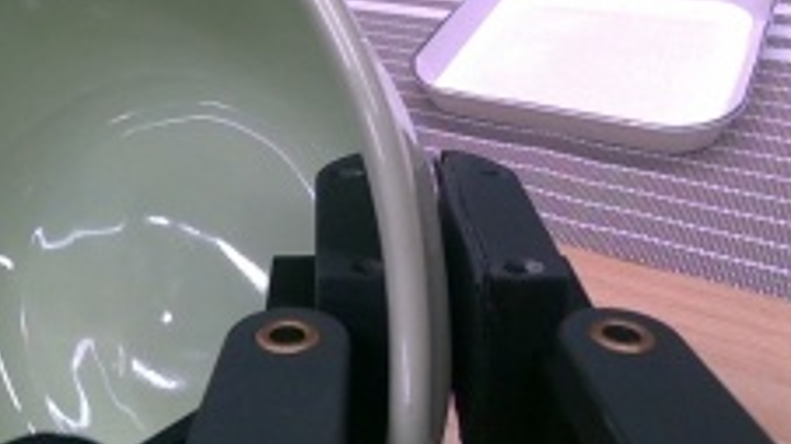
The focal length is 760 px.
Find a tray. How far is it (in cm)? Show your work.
Pixel: (600, 50)
Edges: (454, 14), (750, 70)
Size in pixels = √((750 - 454)² + (70 - 14)²) = 301 px
Actual size ≈ 14.8 cm
Distance = focal length · actual size / size in pixels = 760 · 14.8 / 301 = 37.4 cm
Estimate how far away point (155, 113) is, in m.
0.160
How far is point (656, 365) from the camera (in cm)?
6.6
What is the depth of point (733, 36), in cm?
37.7
